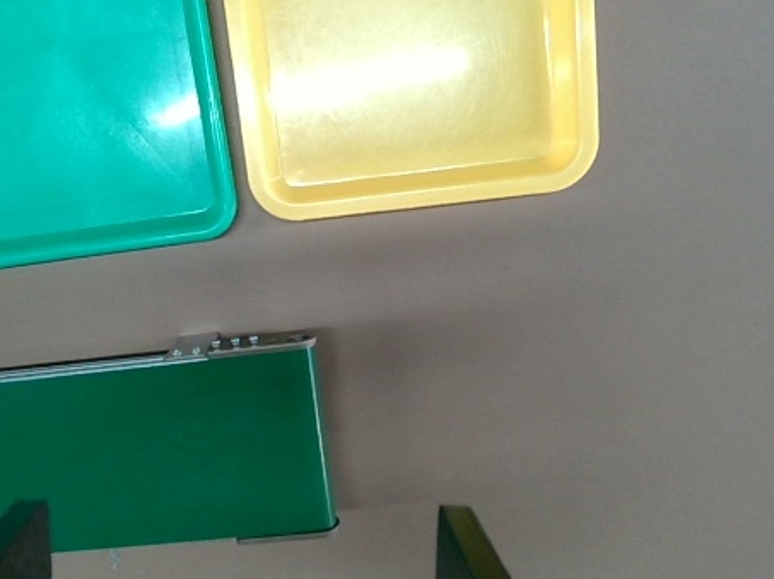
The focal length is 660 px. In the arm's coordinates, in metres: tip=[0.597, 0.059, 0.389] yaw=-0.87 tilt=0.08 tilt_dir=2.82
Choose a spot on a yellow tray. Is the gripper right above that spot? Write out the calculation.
Yellow tray: at (412, 38)
Going straight down, the gripper lands at: (308, 278)
Offset right in the image ≈ 0.081 m
Offset up in the image ≈ 0.188 m
Image right, in the arm's axes = (cos(yaw), sin(yaw)) = (cos(-0.87), sin(-0.87)) = (0.645, -0.764)
Image up, in the arm's axes = (-sin(yaw), cos(yaw)) = (0.764, 0.645)
Move = offset right * image right + offset up * image up = 0.081 * (0.645, -0.764) + 0.188 * (0.764, 0.645) = (0.196, 0.059) m
Goal = tip + move = (0.597, 0.059) + (0.196, 0.059) = (0.793, 0.118) m
Distance to move = sqrt(0.196^2 + 0.059^2) = 0.205 m
Lined up (within 0.02 m)? 0.205 >= 0.02, so no
